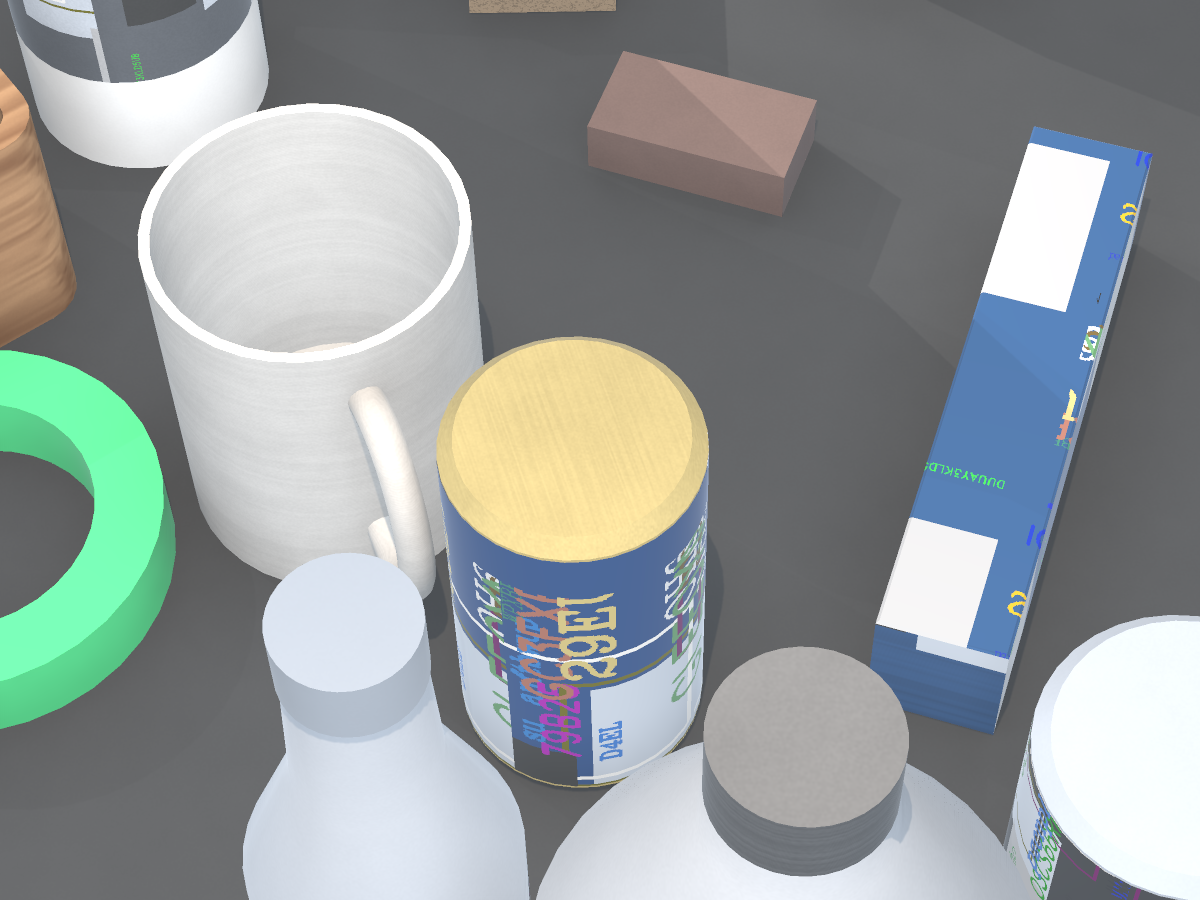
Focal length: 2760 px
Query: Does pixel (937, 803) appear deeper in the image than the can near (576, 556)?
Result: no
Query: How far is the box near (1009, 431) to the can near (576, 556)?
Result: roughly 6.5 inches
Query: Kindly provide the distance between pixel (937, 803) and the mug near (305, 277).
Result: It's about 15.5 inches.
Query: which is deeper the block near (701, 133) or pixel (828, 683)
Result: My answer is the block near (701, 133).
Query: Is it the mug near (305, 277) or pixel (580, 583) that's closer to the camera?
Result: Pixel (580, 583).
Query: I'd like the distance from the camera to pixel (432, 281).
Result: That's 31.0 inches.
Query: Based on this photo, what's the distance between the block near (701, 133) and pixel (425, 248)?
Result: Just about 4.7 inches.
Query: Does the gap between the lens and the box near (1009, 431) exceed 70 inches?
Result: no
